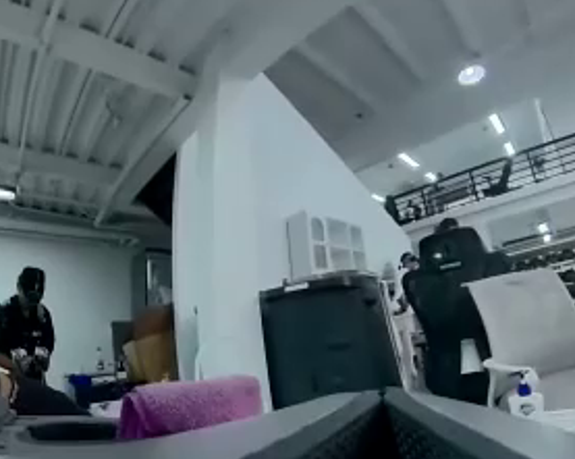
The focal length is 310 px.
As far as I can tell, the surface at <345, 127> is 680 cm from the camera.
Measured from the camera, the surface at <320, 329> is 141 cm away.
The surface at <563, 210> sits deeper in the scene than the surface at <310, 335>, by 285 cm.
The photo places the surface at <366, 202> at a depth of 434 cm.
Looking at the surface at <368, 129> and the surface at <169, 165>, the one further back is the surface at <368, 129>.
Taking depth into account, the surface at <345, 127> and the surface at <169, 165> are 469 cm apart.
